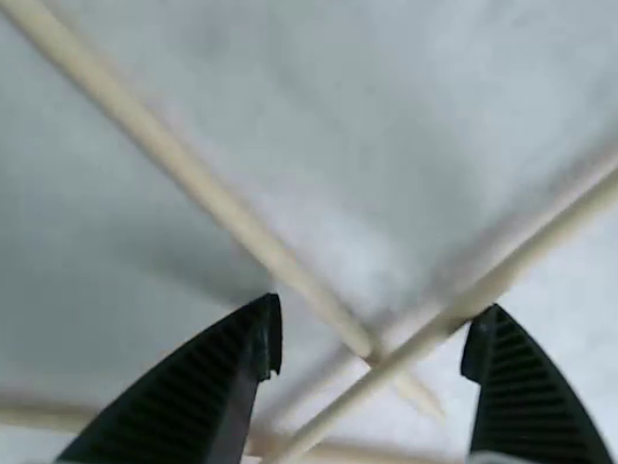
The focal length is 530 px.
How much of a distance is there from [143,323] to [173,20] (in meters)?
0.077

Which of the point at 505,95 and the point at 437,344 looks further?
the point at 437,344

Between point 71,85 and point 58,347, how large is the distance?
0.244 feet

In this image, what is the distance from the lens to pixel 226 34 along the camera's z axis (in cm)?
10.5

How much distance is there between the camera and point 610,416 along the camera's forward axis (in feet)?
0.508

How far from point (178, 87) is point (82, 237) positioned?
0.046 meters

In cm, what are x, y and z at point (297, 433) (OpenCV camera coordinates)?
(-0.3, 5.9, 15.4)

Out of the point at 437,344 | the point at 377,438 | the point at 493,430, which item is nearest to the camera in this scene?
the point at 493,430

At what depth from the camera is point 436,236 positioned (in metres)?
0.127

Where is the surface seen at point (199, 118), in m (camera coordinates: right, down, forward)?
(-0.023, -0.024, 0.113)

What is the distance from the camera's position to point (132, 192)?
0.122m

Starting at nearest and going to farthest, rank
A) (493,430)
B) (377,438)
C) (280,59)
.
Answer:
(493,430), (280,59), (377,438)

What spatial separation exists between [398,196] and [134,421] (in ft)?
0.236

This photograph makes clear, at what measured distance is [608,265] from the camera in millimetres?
129

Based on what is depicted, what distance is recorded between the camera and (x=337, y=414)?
14.6 centimetres

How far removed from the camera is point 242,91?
4.35 inches

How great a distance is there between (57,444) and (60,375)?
0.103 ft

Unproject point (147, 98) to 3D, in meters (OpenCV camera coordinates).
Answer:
(-0.034, -0.028, 0.111)

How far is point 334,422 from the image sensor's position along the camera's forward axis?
0.147 meters

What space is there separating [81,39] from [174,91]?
0.020 m

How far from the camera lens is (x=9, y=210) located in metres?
0.125

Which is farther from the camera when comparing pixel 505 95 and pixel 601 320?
pixel 601 320

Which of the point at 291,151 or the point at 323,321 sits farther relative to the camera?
the point at 323,321
